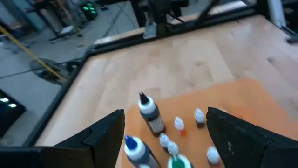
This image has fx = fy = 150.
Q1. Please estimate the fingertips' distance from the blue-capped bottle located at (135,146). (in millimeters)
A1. Distance is 120 mm.

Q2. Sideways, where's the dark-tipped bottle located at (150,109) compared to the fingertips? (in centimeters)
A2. About 1 cm left, I think.

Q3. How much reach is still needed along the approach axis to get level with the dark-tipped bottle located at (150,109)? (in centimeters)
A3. Still 13 cm.

